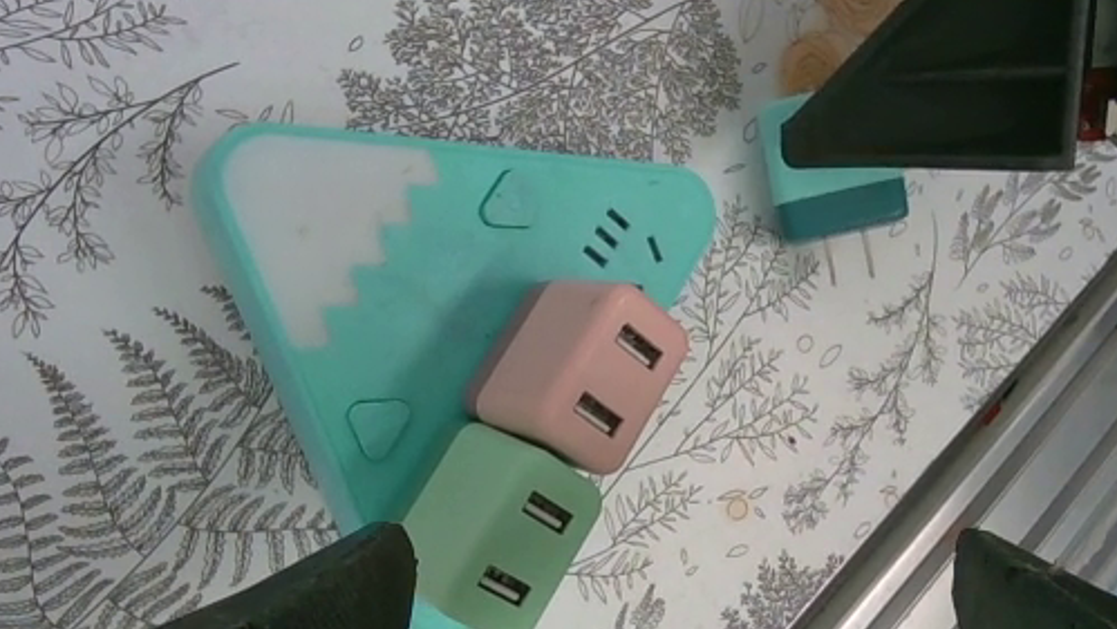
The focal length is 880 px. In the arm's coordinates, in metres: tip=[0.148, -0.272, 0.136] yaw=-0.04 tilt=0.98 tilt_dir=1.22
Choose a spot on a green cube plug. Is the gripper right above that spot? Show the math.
Green cube plug: pixel (502, 533)
Spot straight below the gripper: (588, 528)
Error right in the picture: about -0.020 m
Error up in the picture: about 0.000 m
Picture right, in the arm's axes = (cos(yaw), sin(yaw)) = (cos(-0.04), sin(-0.04)) = (0.999, -0.040)
Picture up, in the arm's axes = (-sin(yaw), cos(yaw)) = (0.040, 0.999)
Move = error right * picture right + error up * picture up = -0.020 * (0.999, -0.040) + 0.000 * (0.040, 0.999) = (-0.020, 0.001) m
Target = tip + move = (0.148, -0.272) + (-0.020, 0.001) = (0.128, -0.271) m
Length of the move = sqrt((-0.020)^2 + 0.001^2) = 0.02002 m
Lined up (within 0.02 m)? 0.02002 >= 0.02, so no
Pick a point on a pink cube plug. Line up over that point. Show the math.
Pink cube plug: pixel (580, 377)
Spot straight below the gripper: (588, 528)
Error right in the picture: about -0.003 m
Error up in the picture: about 0.034 m
Picture right, in the arm's axes = (cos(yaw), sin(yaw)) = (cos(-0.04), sin(-0.04)) = (0.999, -0.040)
Picture up, in the arm's axes = (-sin(yaw), cos(yaw)) = (0.040, 0.999)
Move = error right * picture right + error up * picture up = -0.003 * (0.999, -0.040) + 0.034 * (0.040, 0.999) = (-0.002, 0.034) m
Target = tip + move = (0.148, -0.272) + (-0.002, 0.034) = (0.146, -0.238) m
Length of the move = sqrt((-0.002)^2 + 0.034^2) = 0.034 m
Lined up before moving (within 0.02 m)? 0.034 >= 0.02, so no
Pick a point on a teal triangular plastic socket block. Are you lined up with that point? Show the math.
Teal triangular plastic socket block: pixel (348, 276)
Spot straight below the gripper: (588, 528)
Error right in the picture: about -0.050 m
Error up in the picture: about 0.059 m
Picture right, in the arm's axes = (cos(yaw), sin(yaw)) = (cos(-0.04), sin(-0.04)) = (0.999, -0.040)
Picture up, in the arm's axes = (-sin(yaw), cos(yaw)) = (0.040, 0.999)
Move = error right * picture right + error up * picture up = -0.050 * (0.999, -0.040) + 0.059 * (0.040, 0.999) = (-0.048, 0.061) m
Target = tip + move = (0.148, -0.272) + (-0.048, 0.061) = (0.100, -0.211) m
Length of the move = sqrt((-0.048)^2 + 0.061^2) = 0.078 m
Lined up (within 0.02 m)? 0.078 >= 0.02, so no
